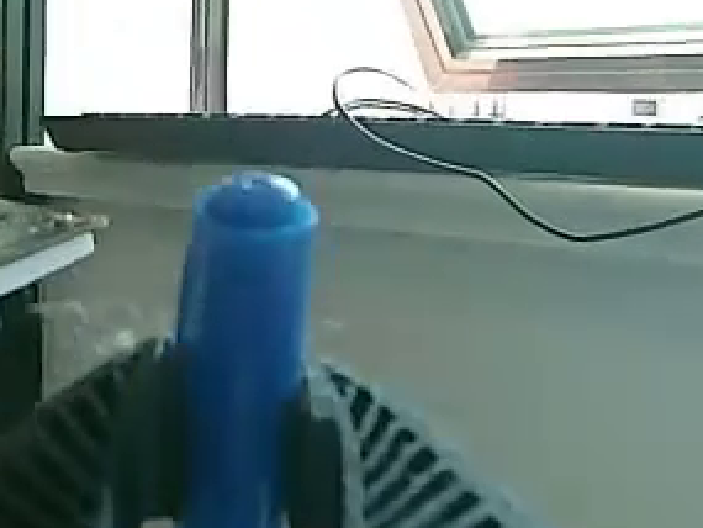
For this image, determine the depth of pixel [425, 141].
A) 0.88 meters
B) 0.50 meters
B)
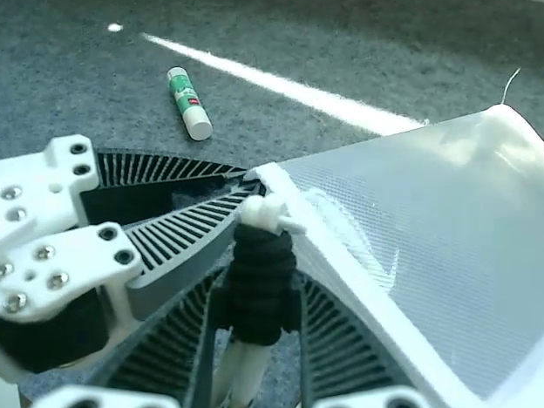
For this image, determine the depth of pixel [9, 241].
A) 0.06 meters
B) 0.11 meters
B)
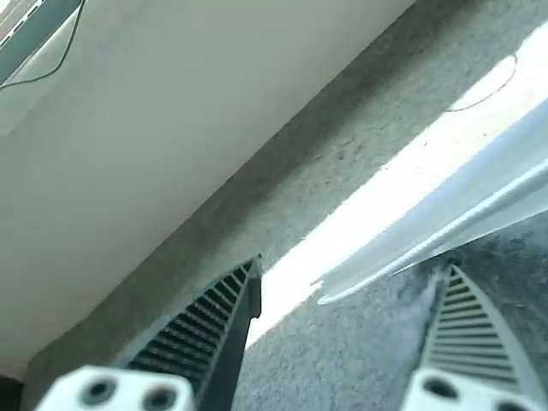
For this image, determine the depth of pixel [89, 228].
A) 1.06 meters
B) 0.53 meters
B)
